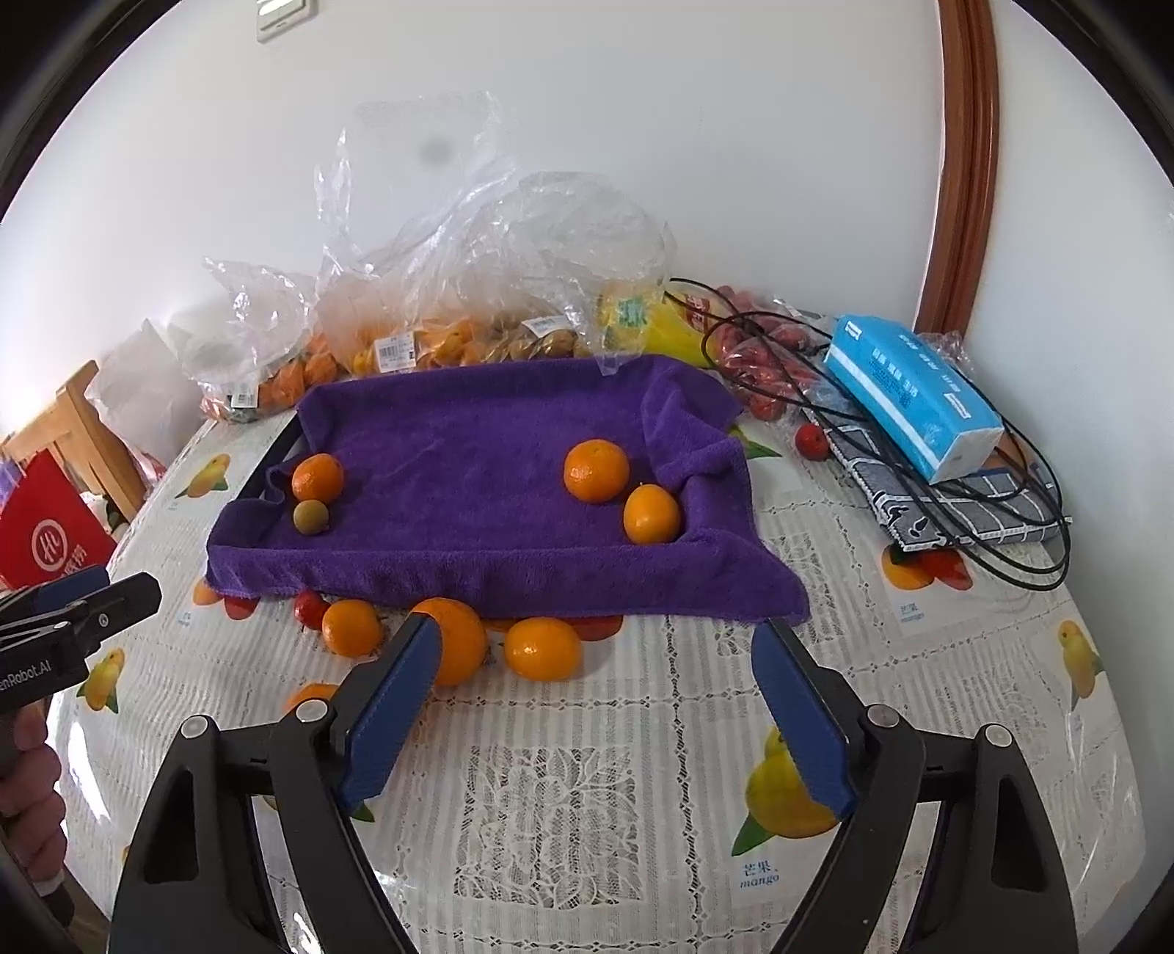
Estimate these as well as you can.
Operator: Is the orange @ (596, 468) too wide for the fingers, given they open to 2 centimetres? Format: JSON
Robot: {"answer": true}
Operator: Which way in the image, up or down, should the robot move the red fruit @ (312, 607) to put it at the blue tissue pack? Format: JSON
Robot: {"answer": "up"}
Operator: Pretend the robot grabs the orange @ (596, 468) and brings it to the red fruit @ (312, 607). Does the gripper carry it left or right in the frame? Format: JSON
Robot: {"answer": "left"}
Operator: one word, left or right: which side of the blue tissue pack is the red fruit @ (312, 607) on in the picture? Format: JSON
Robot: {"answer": "left"}
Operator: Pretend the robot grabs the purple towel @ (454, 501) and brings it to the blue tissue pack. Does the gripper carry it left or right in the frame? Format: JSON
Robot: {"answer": "right"}
